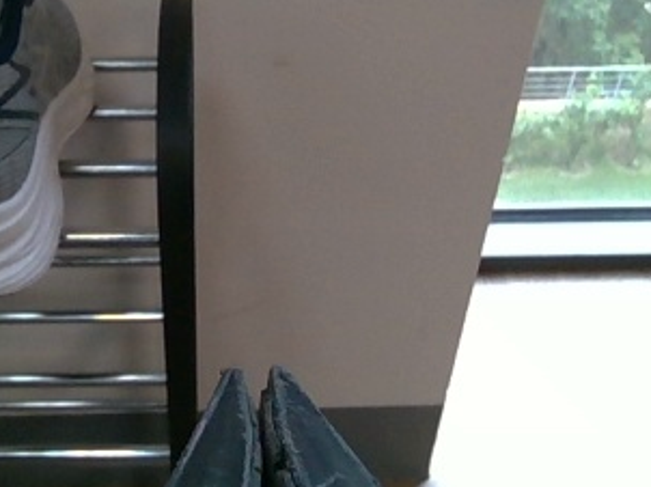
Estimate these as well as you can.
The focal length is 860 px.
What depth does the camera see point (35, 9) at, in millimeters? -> Point (35, 9) sits about 371mm away.
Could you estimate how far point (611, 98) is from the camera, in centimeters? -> It's about 118.1cm away.
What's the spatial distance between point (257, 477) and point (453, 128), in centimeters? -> roughly 54.6cm
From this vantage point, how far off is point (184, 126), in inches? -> The depth is 14.1in.
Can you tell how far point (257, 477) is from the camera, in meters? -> Estimated at 0.081m.
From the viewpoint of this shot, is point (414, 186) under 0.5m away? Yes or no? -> No.
